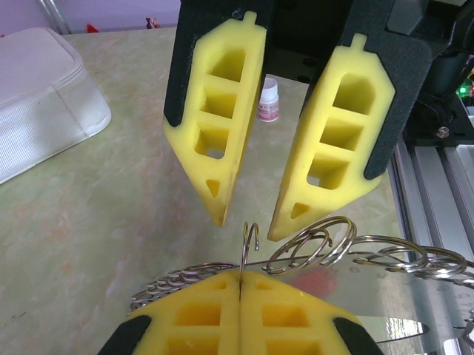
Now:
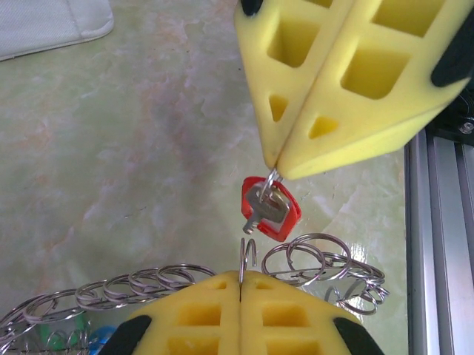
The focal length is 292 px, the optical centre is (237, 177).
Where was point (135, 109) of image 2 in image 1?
[138, 186]
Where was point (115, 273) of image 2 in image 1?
hidden
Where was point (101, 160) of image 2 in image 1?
[115, 239]
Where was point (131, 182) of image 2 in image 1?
[142, 253]
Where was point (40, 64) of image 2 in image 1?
[56, 166]
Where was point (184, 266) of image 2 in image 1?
hidden
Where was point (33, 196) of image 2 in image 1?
[62, 284]
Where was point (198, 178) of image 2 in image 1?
[200, 237]
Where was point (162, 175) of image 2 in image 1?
[168, 241]
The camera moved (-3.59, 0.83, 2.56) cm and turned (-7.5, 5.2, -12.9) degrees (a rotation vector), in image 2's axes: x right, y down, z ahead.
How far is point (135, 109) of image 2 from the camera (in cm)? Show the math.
Same point in image 1: (138, 186)
Lens distortion: small
With the camera's turn undone = (138, 186) rotated by (7.5, -5.2, 12.9) degrees = (111, 121)
Parallax in x = 111 − 135 = -24 px
Pixels from centre = 111 − 237 = -126 px
Depth = (focal length × move right − pixels from centre × move ahead) / parallax = (292 × (-3.59) − (-126) × 2.56) / (-24) = (-1048.28 − (-322.56)) / (-24) = -725.72 / (-24) = 30.2 cm
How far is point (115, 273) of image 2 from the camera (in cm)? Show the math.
Same point in image 1: hidden, so can't triangulate
Depth ≈ 21.2 cm
